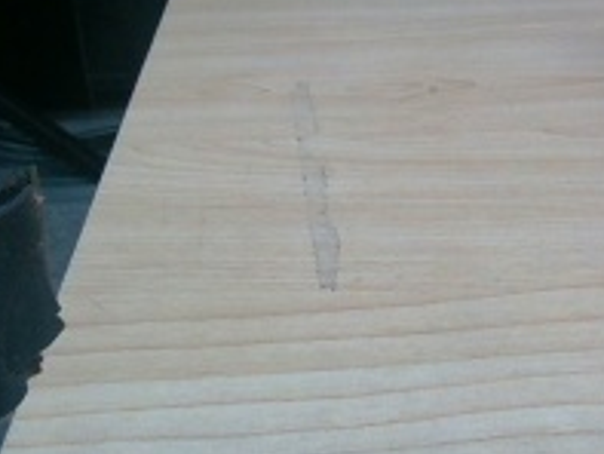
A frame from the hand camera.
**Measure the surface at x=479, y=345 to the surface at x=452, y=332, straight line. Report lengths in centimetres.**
0.8 centimetres

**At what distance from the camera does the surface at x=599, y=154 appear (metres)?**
0.249 metres

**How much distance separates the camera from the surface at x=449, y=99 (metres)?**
0.287 metres

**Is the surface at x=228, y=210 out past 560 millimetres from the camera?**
nope

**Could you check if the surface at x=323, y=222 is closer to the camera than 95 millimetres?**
nope

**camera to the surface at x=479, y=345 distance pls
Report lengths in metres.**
0.176 metres

